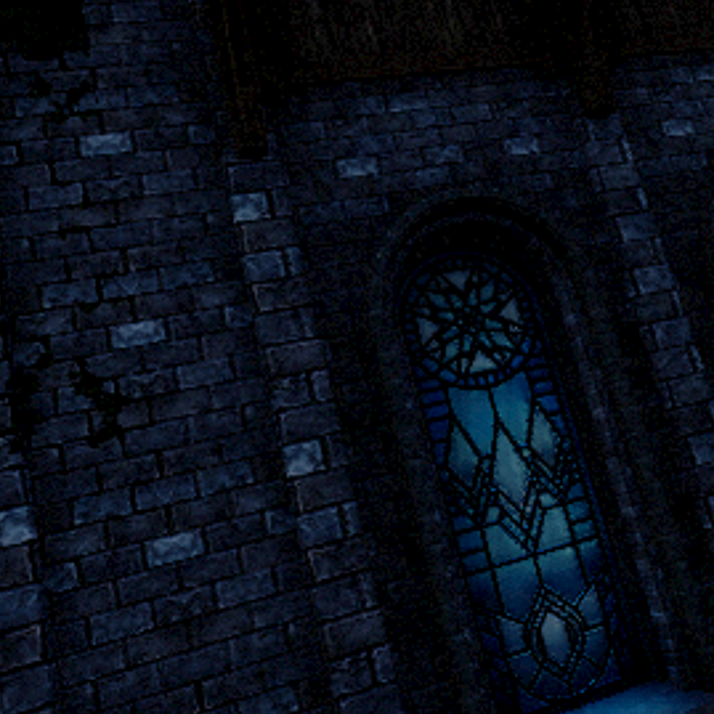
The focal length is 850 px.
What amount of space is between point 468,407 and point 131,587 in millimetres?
2716

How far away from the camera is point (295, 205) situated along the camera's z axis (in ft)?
22.1

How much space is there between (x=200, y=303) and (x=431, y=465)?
2.04 metres

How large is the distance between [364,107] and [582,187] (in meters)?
1.96

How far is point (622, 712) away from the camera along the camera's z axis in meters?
5.99

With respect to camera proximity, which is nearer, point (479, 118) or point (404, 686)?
point (404, 686)

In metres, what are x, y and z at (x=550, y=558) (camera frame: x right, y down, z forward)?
(1.55, 1.57, 6.60)

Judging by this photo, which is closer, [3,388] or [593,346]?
[3,388]

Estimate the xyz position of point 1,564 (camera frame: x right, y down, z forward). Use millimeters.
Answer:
(-2119, 1252, 5830)

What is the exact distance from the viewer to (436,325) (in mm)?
7009

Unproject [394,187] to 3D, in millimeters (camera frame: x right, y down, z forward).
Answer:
(332, -1387, 6855)

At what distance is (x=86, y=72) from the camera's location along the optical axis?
269 inches

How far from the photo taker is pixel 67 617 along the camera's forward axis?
19.2ft

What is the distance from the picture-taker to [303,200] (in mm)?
6746

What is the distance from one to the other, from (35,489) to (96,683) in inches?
50.3

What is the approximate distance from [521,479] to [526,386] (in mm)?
769

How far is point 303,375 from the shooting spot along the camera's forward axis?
6315 mm

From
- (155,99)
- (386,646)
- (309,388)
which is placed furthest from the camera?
(155,99)

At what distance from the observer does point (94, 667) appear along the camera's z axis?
578 centimetres

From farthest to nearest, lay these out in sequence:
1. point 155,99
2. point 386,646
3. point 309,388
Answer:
1. point 155,99
2. point 309,388
3. point 386,646

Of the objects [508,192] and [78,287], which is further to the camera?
[508,192]

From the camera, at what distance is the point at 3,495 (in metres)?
5.94

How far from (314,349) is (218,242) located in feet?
3.56
